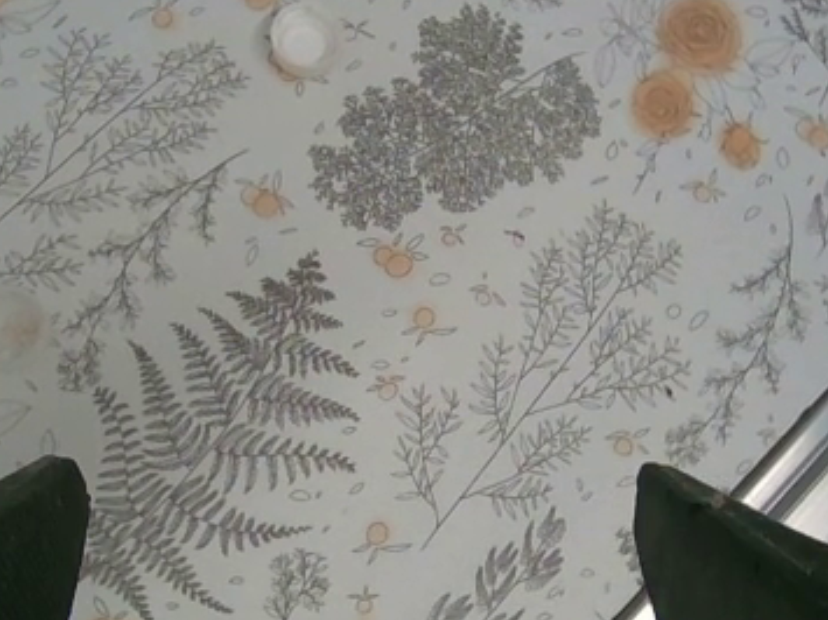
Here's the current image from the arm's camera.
The white cap at (306, 40) measures 2.9 cm across.
